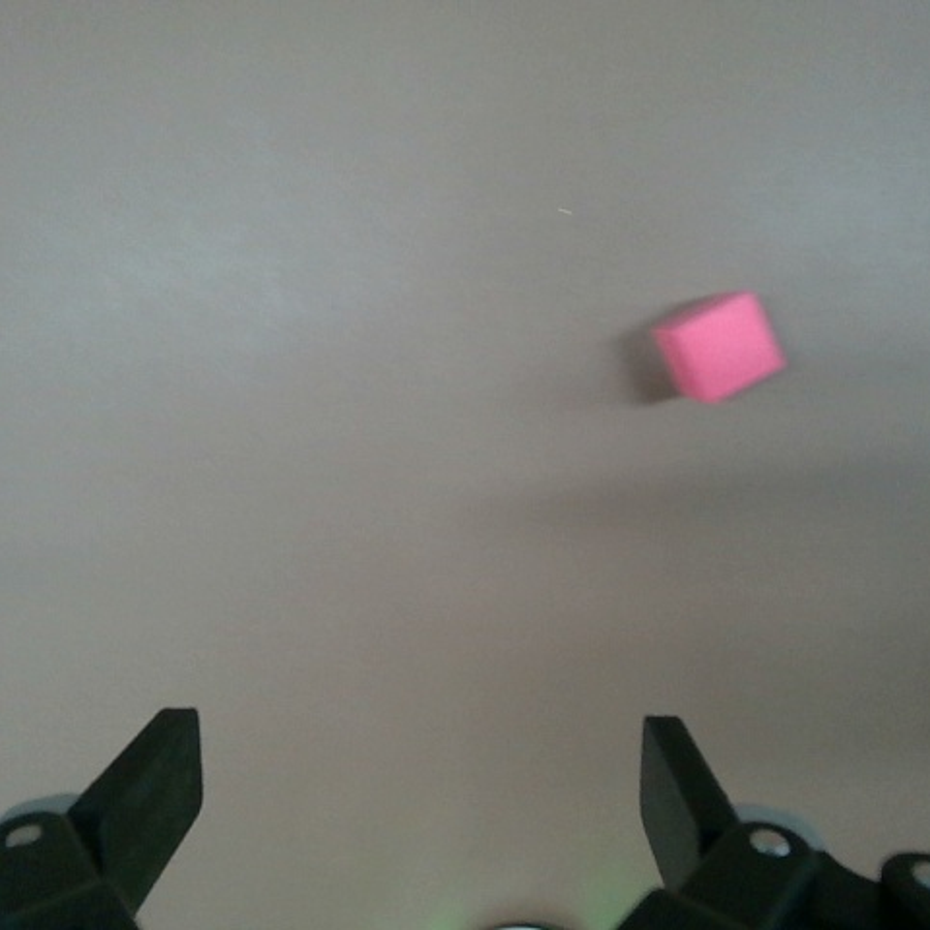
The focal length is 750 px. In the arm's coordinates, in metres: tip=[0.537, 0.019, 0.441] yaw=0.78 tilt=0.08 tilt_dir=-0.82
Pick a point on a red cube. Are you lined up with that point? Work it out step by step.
Red cube: at (717, 347)
Where the gripper would land: (457, 459)
Offset right in the image ≈ 0.186 m
Offset up in the image ≈ 0.086 m
Image right, in the arm's axes = (cos(yaw), sin(yaw)) = (cos(0.78), sin(0.78)) = (0.711, 0.703)
Image up, in the arm's axes = (-sin(yaw), cos(yaw)) = (-0.703, 0.711)
Move = offset right × image right + offset up × image up = 0.186 × (0.711, 0.703) + 0.086 × (-0.703, 0.711) = (0.072, 0.192) m
Goal = tip + move = (0.537, 0.019) + (0.072, 0.192) = (0.609, 0.211) m
Distance to move = √(0.072² + 0.192²) = 0.205 m
Lined up (within 0.02 m)? 0.205 ≥ 0.02, so no
